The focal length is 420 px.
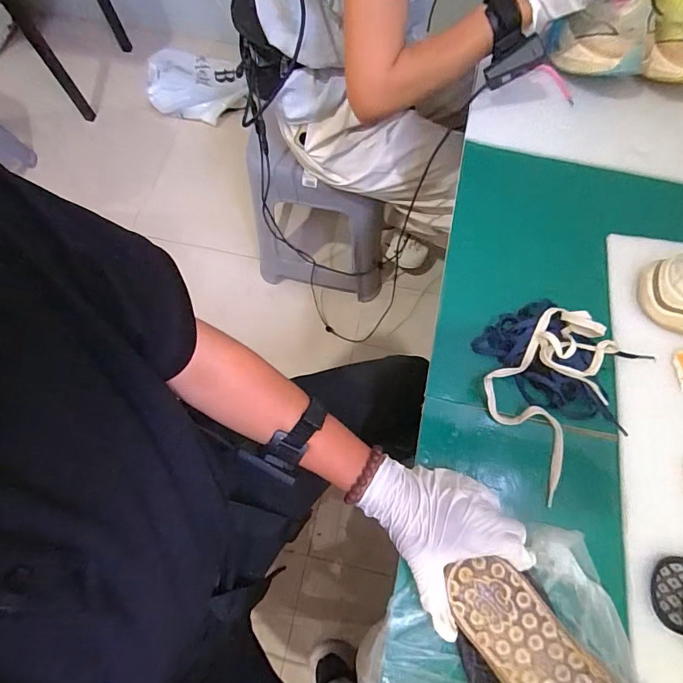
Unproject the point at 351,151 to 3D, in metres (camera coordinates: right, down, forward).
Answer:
(0.017, -0.336, 0.738)

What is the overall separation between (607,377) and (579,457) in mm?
96

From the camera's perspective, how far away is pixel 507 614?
37.6 centimetres

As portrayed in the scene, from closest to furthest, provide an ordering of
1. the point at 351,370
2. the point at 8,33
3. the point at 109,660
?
the point at 109,660 < the point at 351,370 < the point at 8,33

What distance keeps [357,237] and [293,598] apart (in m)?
0.962

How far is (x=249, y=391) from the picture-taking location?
397mm

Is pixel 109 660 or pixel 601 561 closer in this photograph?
pixel 109 660

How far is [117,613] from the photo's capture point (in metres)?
0.274

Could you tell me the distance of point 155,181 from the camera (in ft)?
5.188

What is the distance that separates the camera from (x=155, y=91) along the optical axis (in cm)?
141.5

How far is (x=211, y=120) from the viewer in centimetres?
145.1

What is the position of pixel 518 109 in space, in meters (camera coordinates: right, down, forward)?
(0.248, -0.326, 0.588)

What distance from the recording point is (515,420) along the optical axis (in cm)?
45.6

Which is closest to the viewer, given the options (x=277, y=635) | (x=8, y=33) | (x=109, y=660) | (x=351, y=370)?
(x=109, y=660)

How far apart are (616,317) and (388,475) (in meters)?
0.330

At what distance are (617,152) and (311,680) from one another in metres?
1.180

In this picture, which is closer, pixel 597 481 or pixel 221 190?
pixel 597 481

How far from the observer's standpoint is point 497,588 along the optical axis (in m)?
0.381

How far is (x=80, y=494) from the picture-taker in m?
0.250

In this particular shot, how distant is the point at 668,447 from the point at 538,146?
411mm

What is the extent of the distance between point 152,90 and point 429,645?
5.509 ft

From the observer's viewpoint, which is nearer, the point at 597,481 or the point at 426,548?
the point at 426,548

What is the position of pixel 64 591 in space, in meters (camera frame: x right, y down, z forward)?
(-0.151, 0.135, 0.227)
